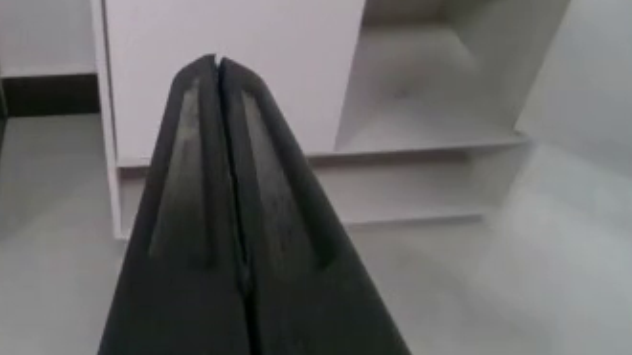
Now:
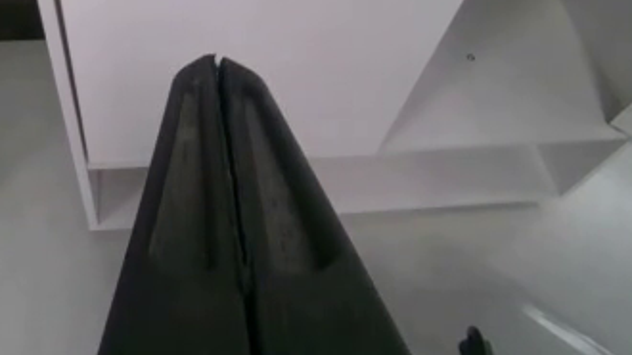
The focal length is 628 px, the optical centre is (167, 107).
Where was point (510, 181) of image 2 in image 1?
[457, 198]
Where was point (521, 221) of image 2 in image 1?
[472, 232]
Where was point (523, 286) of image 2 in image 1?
[478, 279]
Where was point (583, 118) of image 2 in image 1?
[493, 126]
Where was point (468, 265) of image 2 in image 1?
[429, 264]
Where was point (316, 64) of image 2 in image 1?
[278, 64]
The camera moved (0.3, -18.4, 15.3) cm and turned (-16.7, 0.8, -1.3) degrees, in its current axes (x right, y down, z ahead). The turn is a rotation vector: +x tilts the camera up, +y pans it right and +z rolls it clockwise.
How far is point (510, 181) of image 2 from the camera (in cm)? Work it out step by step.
Same point in image 1: (457, 198)
Lens distortion: small
With the camera's turn undone = (457, 198) rotated by (16.7, -0.8, 1.3) degrees = (446, 20)
Disparity in y = 20 - 181 = -161 px
Pixels from centre = 20 - 107 = -87 px
Depth = (focal length · move down - pixels from centre · move ahead) / disparity = (628 · (-18.4) - (-87) · 15.3) / (-161) = (-11555.2 - (-1331.1)) / (-161) = -10224.1 / (-161) = 63.5 cm
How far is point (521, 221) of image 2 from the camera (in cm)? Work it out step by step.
Same point in image 1: (472, 232)
Lens distortion: small
With the camera's turn undone = (472, 232) rotated by (16.7, -0.8, 1.3) degrees = (456, 54)
Disparity in y = 54 - 221 = -167 px
Pixels from centre = 54 - 107 = -53 px
Depth = (focal length · move down - pixels from centre · move ahead) / disparity = (628 · (-18.4) - (-53) · 15.3) / (-167) = (-11555.2 - (-810.9)) / (-167) = -10744.3 / (-167) = 64.3 cm
